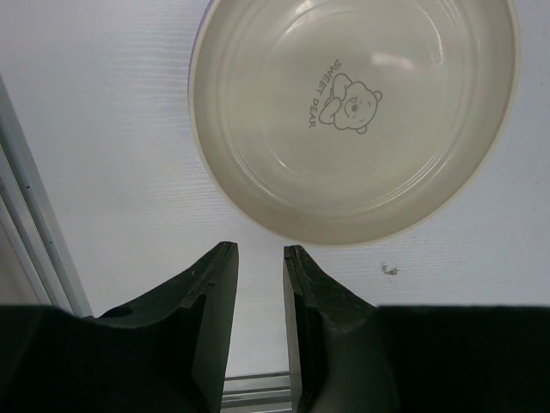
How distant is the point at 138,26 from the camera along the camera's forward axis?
199 mm

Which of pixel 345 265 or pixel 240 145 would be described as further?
pixel 345 265

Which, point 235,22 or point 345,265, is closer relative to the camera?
point 235,22

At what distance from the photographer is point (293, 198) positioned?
246mm

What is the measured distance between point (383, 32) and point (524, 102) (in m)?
0.13

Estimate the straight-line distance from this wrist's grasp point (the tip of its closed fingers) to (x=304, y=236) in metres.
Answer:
0.10

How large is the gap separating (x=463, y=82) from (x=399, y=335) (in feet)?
0.78

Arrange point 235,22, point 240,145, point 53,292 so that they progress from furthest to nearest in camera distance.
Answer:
point 53,292
point 240,145
point 235,22

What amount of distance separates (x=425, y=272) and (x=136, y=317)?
1.031 feet

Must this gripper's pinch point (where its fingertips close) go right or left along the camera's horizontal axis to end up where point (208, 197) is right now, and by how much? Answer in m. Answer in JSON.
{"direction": "left", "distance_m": 0.044}

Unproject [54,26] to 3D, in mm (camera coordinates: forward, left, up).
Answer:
(195, 128, 109)

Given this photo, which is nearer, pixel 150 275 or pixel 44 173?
pixel 44 173

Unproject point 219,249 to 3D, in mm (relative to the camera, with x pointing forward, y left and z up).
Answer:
(131, 20, -14)

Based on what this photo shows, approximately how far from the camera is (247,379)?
394 millimetres

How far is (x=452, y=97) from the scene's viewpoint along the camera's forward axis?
0.727 ft

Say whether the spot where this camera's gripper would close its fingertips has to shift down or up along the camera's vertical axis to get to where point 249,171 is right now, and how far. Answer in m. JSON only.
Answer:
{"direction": "up", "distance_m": 0.045}

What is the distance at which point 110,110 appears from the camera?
0.728ft

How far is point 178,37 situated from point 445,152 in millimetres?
194

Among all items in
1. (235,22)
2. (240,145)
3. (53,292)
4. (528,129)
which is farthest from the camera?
(53,292)

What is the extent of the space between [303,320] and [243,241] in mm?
219

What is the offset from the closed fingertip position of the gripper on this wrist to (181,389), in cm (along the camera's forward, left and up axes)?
(-8.2, 1.3, -1.9)

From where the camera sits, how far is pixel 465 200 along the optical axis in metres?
0.28

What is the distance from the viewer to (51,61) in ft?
0.67

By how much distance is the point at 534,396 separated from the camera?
2.8 cm

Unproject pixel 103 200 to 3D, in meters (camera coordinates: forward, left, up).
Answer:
(0.254, 0.128, 0.009)

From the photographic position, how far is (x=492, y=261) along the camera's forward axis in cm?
32.5

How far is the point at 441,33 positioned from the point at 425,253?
0.19 m
